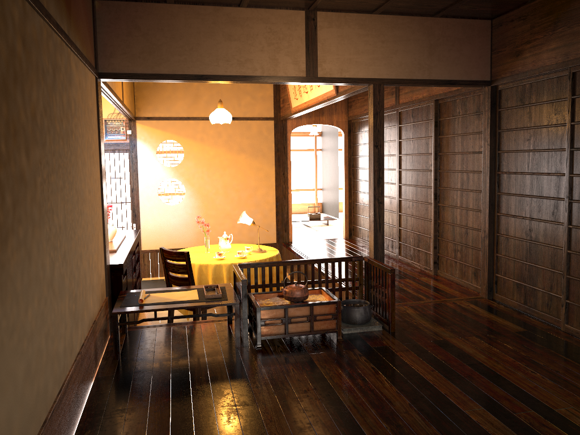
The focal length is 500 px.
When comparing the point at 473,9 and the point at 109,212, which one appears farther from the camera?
the point at 109,212

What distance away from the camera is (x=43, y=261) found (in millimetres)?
2121

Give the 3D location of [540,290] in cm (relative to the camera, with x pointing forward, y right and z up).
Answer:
(417, 208, -73)

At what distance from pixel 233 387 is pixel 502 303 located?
2.83 meters

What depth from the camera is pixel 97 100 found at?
3802 mm

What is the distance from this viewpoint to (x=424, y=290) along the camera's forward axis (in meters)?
5.13

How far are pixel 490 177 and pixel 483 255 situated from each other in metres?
0.76

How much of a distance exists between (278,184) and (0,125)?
6.62 metres

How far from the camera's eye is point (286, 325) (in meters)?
3.67

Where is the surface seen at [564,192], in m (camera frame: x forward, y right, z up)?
(3.89, 2.13, 0.08)

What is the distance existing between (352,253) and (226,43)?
4.02m

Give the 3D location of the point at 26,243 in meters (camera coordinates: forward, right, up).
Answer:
(1.88, -0.99, -0.15)

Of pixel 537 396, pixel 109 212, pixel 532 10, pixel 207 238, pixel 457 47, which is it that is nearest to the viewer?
pixel 537 396

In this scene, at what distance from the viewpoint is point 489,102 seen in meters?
4.65

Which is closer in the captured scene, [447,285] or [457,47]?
[457,47]

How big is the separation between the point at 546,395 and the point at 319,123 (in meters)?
6.04

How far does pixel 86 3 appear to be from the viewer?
3511 mm

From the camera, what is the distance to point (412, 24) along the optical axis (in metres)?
4.41

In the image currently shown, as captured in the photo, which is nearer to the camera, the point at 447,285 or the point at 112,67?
the point at 112,67

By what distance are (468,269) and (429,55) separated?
2.23m

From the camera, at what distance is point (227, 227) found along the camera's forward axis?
8084mm

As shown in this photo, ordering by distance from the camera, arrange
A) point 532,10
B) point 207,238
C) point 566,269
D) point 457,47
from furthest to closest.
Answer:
1. point 207,238
2. point 457,47
3. point 532,10
4. point 566,269

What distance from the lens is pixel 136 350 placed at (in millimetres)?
3624
